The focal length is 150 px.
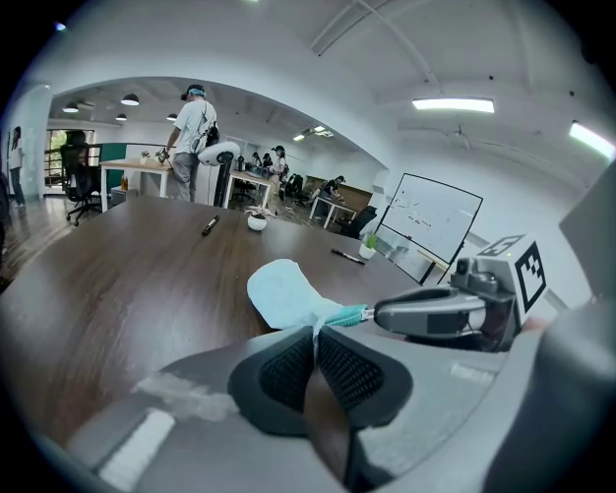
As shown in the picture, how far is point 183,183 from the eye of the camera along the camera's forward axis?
1.255 meters

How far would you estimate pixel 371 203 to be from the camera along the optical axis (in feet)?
11.537

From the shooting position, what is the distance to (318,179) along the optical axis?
4.941 metres

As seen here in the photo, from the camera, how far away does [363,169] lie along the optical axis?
3741 millimetres

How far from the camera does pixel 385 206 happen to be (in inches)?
124.55

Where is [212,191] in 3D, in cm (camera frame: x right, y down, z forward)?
(-153.7, -89.2, 209.5)

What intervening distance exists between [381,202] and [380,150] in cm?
119.2

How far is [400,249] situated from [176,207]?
3348 mm

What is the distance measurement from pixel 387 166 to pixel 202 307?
12.929ft

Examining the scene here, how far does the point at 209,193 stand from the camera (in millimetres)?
2059

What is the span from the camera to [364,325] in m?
0.255

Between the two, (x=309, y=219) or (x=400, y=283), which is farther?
(x=309, y=219)

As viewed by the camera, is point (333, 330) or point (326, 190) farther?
point (326, 190)

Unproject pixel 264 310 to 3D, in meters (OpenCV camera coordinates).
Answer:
(-0.060, 0.087, 0.190)

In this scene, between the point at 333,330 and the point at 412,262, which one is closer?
the point at 333,330

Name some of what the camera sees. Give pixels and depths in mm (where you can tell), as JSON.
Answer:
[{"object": "fabric", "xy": [287, 289]}, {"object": "darker teal zipper strip", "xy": [350, 314], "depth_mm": 143}]

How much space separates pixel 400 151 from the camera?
2.847 metres

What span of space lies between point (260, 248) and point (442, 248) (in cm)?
200.7
